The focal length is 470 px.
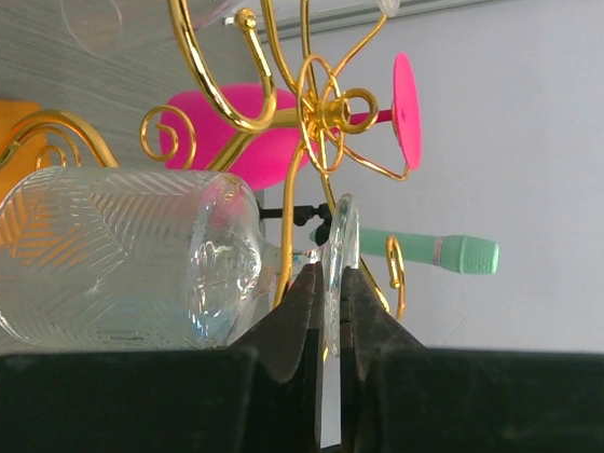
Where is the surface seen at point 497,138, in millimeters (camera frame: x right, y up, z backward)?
(332, 149, -761)

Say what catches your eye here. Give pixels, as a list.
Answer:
- clear wine glass (113,258)

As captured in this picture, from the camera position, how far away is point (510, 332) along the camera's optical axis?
0.763 meters

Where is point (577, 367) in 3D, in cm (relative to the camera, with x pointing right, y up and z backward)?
(2.0, -1.0, -3.3)

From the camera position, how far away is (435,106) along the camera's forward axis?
79.6 centimetres

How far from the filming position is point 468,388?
3.3cm

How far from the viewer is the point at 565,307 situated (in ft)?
2.401

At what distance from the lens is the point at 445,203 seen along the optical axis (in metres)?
0.795

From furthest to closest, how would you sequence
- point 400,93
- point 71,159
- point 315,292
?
point 71,159 → point 400,93 → point 315,292

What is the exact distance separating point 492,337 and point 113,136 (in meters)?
0.653

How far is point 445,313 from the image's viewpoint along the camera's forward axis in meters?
0.800

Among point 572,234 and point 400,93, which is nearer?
point 400,93

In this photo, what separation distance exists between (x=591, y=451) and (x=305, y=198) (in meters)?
0.855

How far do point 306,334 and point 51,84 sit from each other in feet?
1.541

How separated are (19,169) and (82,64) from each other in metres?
0.153

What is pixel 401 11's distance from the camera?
790mm

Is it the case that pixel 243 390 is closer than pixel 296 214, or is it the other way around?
pixel 243 390

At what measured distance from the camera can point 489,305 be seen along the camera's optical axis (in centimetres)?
77.4
